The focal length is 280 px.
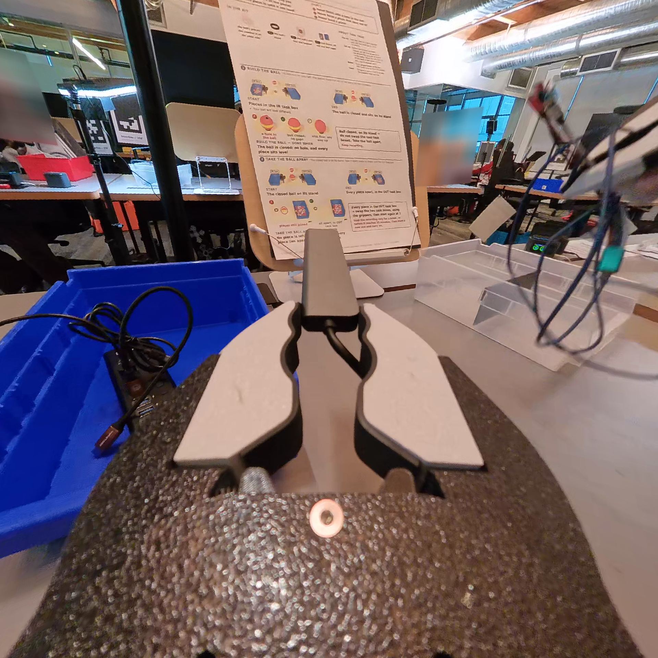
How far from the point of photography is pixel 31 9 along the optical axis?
4.14m

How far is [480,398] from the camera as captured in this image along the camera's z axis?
3.03 inches

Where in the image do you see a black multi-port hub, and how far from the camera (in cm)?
(137, 388), 27.8 cm

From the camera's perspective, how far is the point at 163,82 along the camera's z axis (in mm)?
1159

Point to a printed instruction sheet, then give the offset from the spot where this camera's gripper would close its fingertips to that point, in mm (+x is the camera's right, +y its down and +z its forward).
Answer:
(320, 117), offset (-13, -322, 292)

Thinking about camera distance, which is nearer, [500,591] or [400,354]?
[500,591]

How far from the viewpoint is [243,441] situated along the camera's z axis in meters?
0.07

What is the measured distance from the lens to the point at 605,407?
34.5cm

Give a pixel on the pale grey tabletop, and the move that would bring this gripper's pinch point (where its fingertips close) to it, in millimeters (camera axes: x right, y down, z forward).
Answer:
(576,439), offset (272, 132, 160)

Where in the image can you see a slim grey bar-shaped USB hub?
(327,281)

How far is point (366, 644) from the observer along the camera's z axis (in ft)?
0.12

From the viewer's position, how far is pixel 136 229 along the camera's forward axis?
2671 mm

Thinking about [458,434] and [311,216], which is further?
[311,216]

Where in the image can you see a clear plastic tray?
(498, 284)

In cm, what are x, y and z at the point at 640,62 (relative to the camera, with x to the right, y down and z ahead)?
(528.5, -452.8, 469.1)

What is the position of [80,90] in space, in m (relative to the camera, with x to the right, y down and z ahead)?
(-0.936, -0.900, 1.041)

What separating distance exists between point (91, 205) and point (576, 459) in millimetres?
2136

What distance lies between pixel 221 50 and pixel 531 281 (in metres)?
1.46

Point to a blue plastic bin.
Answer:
[43, 391]

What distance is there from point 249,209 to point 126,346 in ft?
0.81

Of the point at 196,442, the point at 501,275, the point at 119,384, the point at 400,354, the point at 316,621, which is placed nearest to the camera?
the point at 316,621

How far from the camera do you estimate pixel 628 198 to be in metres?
0.26

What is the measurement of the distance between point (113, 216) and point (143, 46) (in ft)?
3.31
